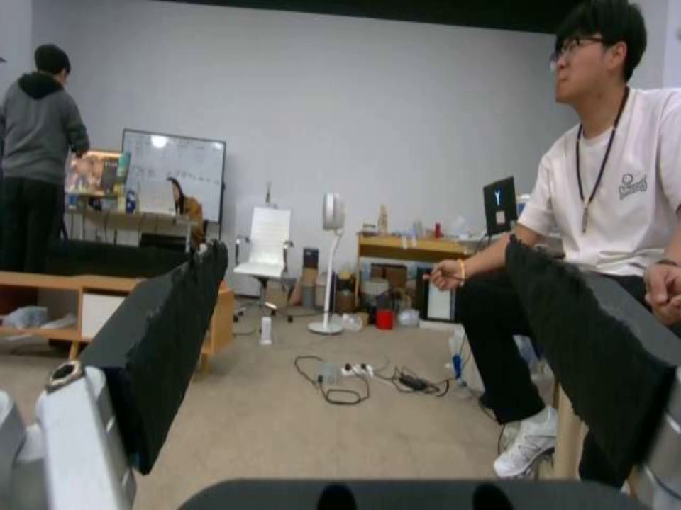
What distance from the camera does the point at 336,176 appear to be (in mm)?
5116

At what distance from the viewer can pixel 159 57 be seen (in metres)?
5.057

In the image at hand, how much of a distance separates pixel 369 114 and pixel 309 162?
3.374 ft

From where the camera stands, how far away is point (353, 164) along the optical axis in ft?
16.757

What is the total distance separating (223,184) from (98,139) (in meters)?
1.905

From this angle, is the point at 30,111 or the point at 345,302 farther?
the point at 345,302

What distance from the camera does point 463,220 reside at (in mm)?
4229

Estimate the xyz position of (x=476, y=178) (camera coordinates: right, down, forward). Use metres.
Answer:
(1.980, -0.850, 5.072)

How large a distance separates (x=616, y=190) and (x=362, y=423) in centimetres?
125.4

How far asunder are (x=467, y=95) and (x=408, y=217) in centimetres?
160.6

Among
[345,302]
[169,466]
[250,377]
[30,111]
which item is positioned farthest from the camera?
[345,302]

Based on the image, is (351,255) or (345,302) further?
(351,255)

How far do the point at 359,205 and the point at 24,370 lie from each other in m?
3.937

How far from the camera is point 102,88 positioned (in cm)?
502.9

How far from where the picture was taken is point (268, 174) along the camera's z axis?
202.16 inches

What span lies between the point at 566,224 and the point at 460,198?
13.249 ft

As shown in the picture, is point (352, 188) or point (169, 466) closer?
point (169, 466)

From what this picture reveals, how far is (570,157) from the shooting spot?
3.873 feet

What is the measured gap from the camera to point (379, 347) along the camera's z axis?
3.002 meters

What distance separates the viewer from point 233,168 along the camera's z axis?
5.134 m

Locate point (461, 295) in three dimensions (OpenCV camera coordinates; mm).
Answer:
(457, 115, 1318)

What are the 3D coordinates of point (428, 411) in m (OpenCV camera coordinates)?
(0.483, 0.652, 1.910)

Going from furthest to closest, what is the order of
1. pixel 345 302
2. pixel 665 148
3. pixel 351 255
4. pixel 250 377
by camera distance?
pixel 351 255
pixel 345 302
pixel 250 377
pixel 665 148
